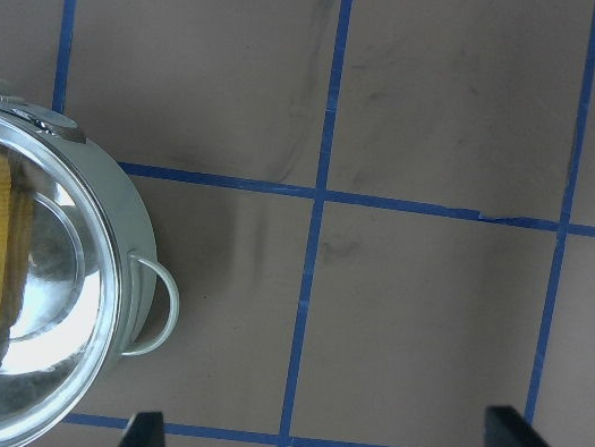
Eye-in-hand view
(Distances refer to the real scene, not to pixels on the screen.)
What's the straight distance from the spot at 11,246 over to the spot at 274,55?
about 271 mm
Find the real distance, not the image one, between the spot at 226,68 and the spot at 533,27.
about 284 mm
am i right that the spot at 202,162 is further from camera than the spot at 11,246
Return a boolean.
true
